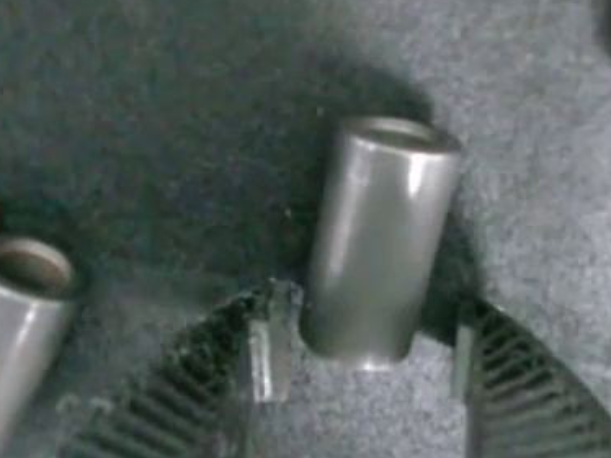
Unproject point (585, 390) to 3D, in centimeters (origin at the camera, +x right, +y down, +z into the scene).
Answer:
(3.8, 2.2, 10.0)

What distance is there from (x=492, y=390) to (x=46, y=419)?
0.287 feet

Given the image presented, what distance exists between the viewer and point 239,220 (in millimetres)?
123

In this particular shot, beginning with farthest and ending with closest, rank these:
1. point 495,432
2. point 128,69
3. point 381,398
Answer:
point 381,398 → point 128,69 → point 495,432

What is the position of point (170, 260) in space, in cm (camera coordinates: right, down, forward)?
(-2.3, 0.5, 12.8)

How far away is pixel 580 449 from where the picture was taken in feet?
0.298

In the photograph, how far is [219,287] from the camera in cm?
12.9

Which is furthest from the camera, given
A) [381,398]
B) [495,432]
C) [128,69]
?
[381,398]

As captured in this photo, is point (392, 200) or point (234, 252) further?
point (234, 252)

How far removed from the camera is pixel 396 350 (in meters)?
0.118

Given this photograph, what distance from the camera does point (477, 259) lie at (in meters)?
0.120

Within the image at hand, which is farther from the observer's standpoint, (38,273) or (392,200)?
(38,273)

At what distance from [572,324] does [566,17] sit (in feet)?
0.166

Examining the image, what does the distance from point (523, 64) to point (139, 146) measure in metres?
0.061

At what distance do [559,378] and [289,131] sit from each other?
0.054 metres

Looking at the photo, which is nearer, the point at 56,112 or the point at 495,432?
the point at 495,432

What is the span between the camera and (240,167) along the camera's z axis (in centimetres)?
11.9

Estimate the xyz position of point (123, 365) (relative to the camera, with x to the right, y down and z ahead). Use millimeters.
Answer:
(-33, 25, 138)

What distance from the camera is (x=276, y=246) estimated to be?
0.408 feet

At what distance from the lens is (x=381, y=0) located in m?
0.106

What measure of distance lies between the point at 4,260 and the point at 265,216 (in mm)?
44

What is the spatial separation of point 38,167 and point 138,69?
25 mm

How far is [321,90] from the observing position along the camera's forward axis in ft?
0.369
